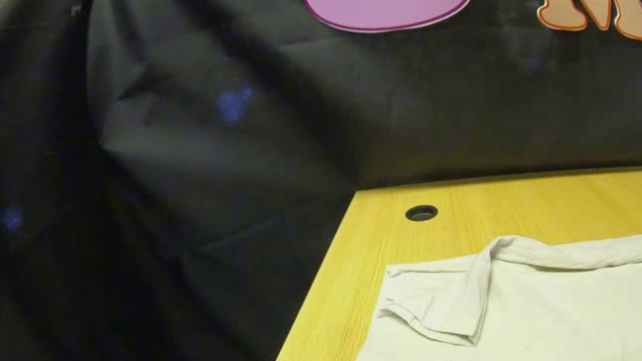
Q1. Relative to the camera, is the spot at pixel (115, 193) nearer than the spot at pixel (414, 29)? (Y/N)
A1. N

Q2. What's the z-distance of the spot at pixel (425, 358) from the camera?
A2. 22.5 centimeters

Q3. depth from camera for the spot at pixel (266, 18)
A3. 46.1 centimeters

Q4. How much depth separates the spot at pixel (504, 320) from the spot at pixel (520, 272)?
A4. 4.5 centimeters

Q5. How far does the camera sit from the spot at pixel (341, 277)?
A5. 39.0 centimeters

